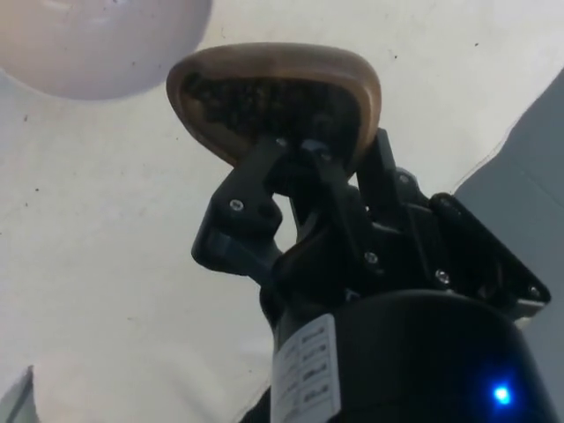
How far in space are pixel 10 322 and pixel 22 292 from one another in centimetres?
4.1

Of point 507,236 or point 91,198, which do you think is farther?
point 507,236

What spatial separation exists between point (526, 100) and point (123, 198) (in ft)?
1.49

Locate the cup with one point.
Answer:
(274, 98)

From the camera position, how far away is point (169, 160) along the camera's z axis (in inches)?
16.87

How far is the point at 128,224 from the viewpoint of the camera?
460mm

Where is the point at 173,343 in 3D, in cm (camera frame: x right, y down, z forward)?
(-13.3, 14.7, 64.6)

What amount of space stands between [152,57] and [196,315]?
37.9 cm

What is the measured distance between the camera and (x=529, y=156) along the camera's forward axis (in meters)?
1.21

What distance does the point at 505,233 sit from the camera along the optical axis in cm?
124.6

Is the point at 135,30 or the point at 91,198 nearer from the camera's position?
the point at 135,30

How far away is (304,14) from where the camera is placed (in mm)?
387

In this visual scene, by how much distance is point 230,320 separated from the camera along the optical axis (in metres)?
0.67

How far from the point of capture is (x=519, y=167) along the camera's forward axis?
1.22 metres

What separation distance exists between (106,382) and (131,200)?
298 mm

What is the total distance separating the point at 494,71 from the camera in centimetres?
54.3

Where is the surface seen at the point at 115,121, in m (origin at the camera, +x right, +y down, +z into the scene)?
(-0.118, -0.070, 0.378)

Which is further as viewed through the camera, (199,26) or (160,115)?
(160,115)
